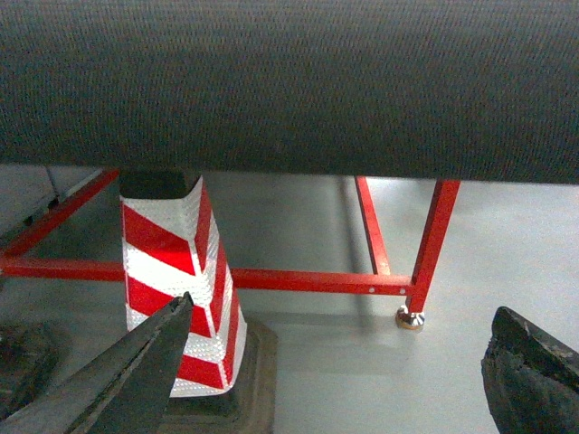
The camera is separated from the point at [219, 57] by 12.0 cm.
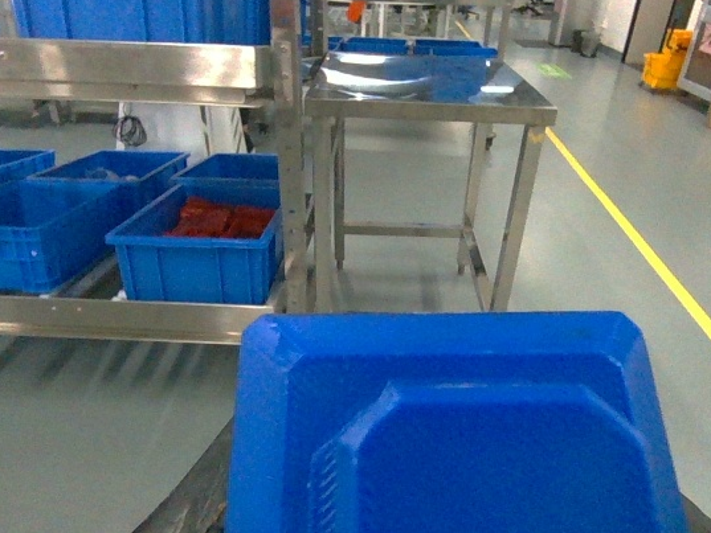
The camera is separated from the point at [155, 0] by 90.2 cm.
